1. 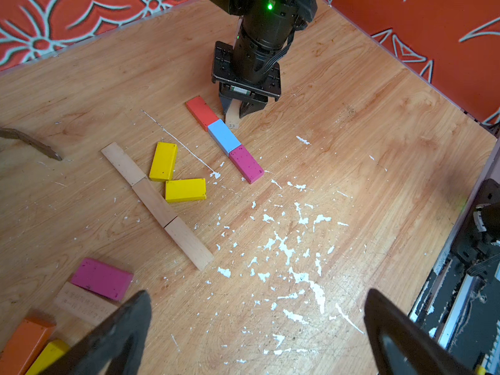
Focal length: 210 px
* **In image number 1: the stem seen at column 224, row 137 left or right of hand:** left
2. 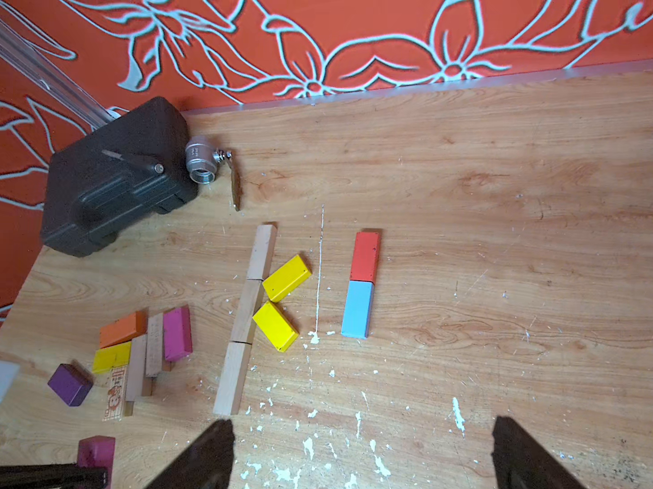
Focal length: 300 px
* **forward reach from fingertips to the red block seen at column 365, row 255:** 27.8 cm
